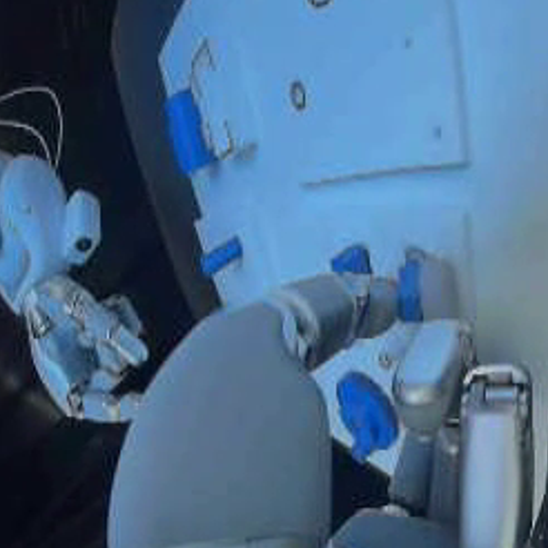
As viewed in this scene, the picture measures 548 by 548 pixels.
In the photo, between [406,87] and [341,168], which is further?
[341,168]

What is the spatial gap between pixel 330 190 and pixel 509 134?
97mm

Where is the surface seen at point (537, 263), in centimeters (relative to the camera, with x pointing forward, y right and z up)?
(8.1, 9.4, 0.7)

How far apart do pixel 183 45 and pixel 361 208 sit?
9.08 inches

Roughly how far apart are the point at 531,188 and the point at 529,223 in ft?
0.04

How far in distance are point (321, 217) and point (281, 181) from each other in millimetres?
39

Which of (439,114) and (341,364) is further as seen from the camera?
(341,364)

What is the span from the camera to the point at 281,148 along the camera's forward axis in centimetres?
18.7

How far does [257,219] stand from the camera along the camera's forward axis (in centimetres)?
24.7

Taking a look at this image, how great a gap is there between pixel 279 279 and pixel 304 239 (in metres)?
0.06

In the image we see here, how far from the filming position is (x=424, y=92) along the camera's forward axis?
0.10 m

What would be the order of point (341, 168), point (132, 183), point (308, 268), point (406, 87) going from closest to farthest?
point (406, 87)
point (341, 168)
point (308, 268)
point (132, 183)

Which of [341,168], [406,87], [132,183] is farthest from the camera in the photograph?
[132,183]

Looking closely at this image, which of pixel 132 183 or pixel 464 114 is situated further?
pixel 132 183

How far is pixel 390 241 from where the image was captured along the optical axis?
5.41 inches

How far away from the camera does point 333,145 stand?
0.15 m

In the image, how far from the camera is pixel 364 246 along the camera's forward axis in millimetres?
153

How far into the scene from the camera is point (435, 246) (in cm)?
11.7

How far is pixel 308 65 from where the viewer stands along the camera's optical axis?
144mm

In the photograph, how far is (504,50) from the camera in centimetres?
7.0

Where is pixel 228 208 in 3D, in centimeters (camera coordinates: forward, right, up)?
(29.1, -4.4, 5.0)

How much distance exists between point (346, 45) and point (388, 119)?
3.5 cm

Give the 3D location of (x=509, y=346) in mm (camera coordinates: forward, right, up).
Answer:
(100, 100, -23)
